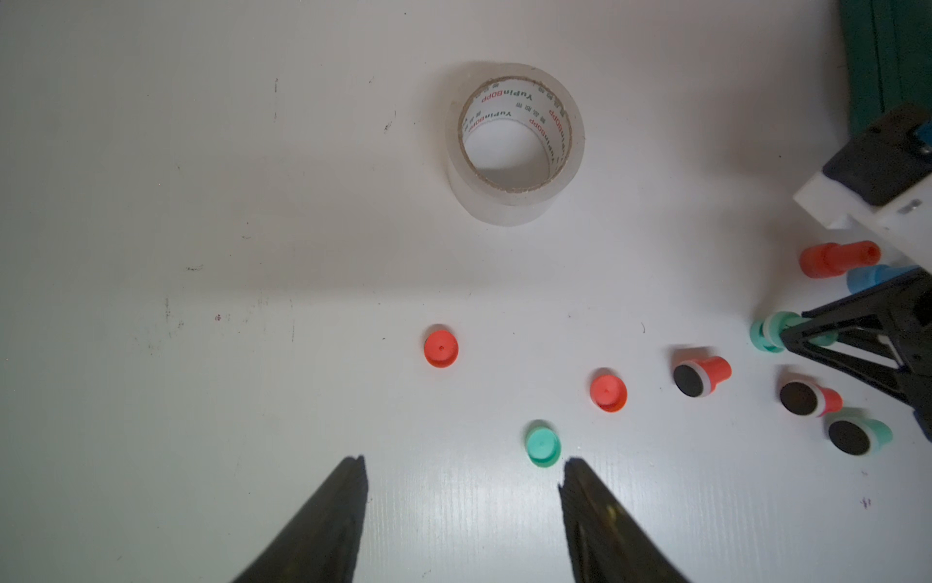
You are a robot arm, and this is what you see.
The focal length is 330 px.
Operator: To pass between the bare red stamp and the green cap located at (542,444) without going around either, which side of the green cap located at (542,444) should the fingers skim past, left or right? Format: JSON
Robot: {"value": "right"}
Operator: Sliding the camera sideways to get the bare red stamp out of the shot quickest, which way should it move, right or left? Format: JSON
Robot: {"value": "left"}
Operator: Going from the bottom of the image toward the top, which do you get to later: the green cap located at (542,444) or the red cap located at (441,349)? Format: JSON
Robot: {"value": "the red cap"}
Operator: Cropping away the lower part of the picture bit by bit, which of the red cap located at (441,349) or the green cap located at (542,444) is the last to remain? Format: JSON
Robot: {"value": "the red cap"}
